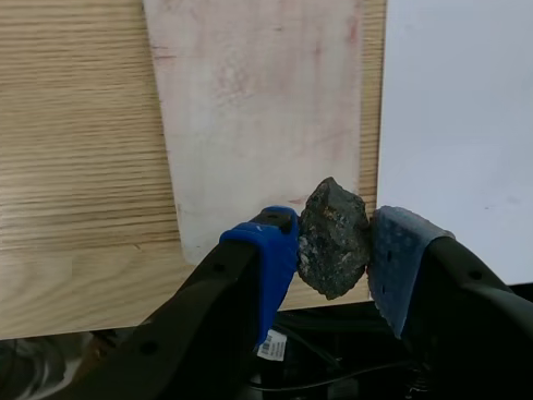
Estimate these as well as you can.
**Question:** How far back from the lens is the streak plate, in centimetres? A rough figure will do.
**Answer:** about 13 centimetres

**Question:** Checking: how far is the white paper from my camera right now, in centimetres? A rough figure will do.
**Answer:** about 15 centimetres

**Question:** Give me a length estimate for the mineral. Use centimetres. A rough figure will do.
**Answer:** about 4 centimetres

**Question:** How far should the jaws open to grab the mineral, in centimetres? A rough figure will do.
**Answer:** about 2 centimetres

